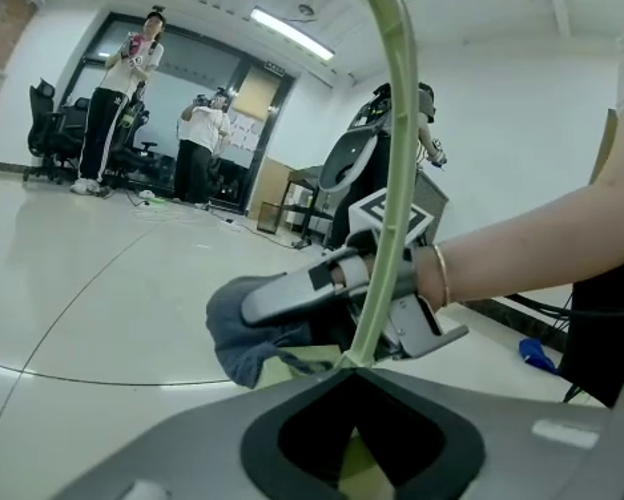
(1) Please identify which of the spot at pixel [486, 116] and the spot at pixel [282, 120] is nearest the camera.
Solution: the spot at pixel [486, 116]
(2) Is the spot at pixel [289, 132] set back farther from the camera than the spot at pixel [290, 244]? Yes or no?
Solution: yes
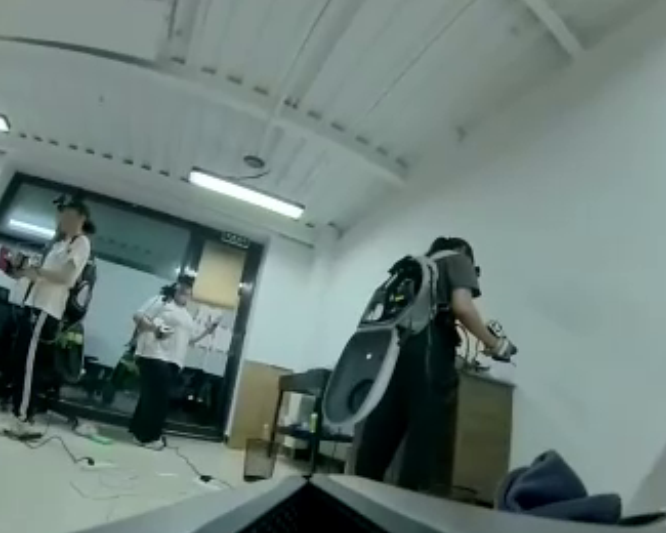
(3) Please identify which of the spot at pixel [486, 285] and the spot at pixel [35, 201] is nearest the camera.
Solution: the spot at pixel [486, 285]
(4) Is the spot at pixel [314, 376] set back farther from the camera than the spot at pixel [212, 124]? Yes or no?
Solution: no
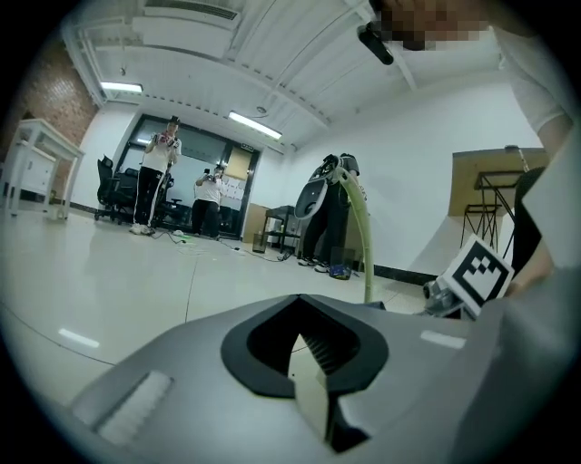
(5) Please identify which of the spot at pixel [224, 275] and the spot at pixel [391, 142] is nearest the camera.
Solution: the spot at pixel [224, 275]
(6) Is the spot at pixel [231, 129] set back farther from the camera than the spot at pixel [250, 253]? Yes or no?
Solution: yes
